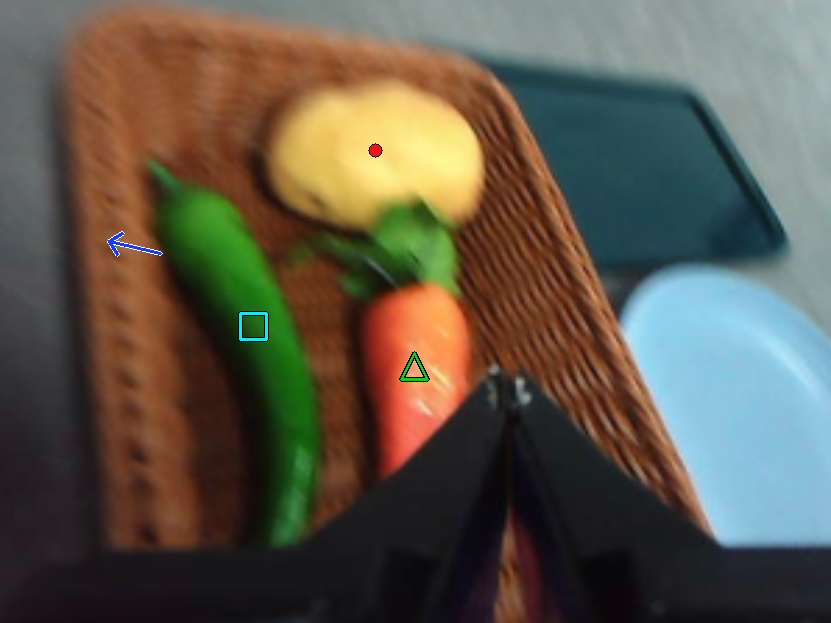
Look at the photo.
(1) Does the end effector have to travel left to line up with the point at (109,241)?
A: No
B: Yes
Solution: B
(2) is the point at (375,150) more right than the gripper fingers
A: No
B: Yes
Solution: A
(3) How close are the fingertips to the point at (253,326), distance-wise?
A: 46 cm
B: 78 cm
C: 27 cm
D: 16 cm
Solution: D
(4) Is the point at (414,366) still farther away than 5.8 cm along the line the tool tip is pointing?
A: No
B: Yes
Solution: B
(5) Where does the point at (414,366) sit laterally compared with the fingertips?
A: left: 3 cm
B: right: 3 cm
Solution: A
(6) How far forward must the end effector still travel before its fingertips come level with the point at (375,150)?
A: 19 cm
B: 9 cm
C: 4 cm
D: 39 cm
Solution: A
